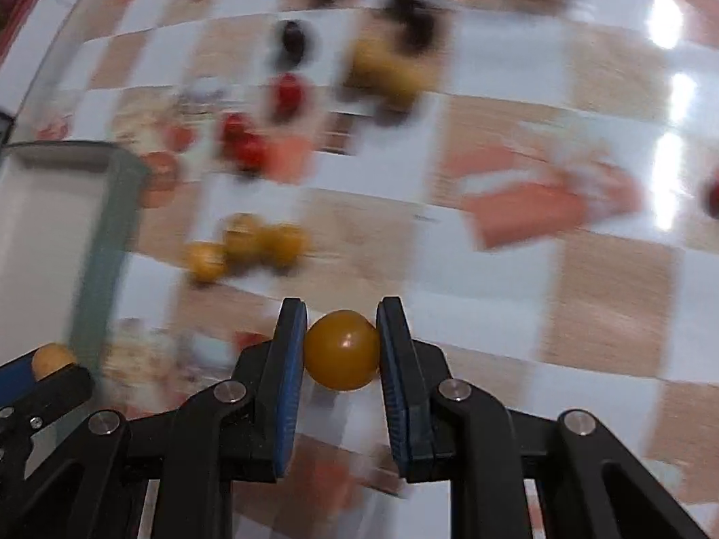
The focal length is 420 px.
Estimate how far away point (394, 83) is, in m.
0.205
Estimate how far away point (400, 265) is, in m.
0.197
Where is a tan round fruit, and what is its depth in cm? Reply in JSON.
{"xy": [207, 265], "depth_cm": 21.5}
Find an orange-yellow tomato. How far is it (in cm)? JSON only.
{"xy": [343, 342], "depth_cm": 10.8}
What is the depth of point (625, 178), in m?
0.170
